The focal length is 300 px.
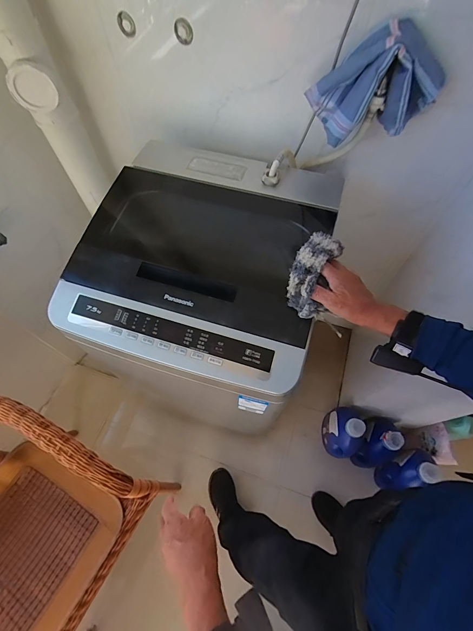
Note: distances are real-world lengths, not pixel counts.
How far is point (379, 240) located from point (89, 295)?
0.906 m

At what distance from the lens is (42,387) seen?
122.9 cm

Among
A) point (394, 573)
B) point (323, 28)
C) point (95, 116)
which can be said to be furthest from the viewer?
point (95, 116)

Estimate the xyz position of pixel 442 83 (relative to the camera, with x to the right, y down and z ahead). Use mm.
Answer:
(377, -425, 552)

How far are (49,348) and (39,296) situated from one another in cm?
21.9

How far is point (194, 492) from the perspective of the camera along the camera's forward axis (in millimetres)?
1223

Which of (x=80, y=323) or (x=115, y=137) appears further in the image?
(x=115, y=137)

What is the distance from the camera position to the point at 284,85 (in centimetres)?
79.5

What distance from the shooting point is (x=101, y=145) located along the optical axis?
1043mm

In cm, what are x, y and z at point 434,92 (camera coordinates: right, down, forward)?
(37.5, -42.1, 57.1)

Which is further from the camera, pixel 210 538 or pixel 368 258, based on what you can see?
pixel 368 258

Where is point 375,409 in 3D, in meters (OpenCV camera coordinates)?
(0.520, 0.352, 1.127)

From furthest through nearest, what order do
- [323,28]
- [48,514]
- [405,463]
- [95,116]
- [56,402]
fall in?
[56,402]
[405,463]
[95,116]
[48,514]
[323,28]

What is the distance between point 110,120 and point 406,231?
1010 mm

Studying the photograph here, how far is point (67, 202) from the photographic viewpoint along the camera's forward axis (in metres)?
1.123

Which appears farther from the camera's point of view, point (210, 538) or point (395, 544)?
point (210, 538)

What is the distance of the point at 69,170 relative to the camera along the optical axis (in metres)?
0.968

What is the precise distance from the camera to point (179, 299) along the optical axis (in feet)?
2.027

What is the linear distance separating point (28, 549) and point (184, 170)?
109.9 centimetres

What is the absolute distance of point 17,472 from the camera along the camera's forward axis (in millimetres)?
927

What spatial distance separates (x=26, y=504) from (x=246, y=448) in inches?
30.18

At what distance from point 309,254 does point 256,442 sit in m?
1.002

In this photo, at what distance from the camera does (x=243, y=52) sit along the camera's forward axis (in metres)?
0.794
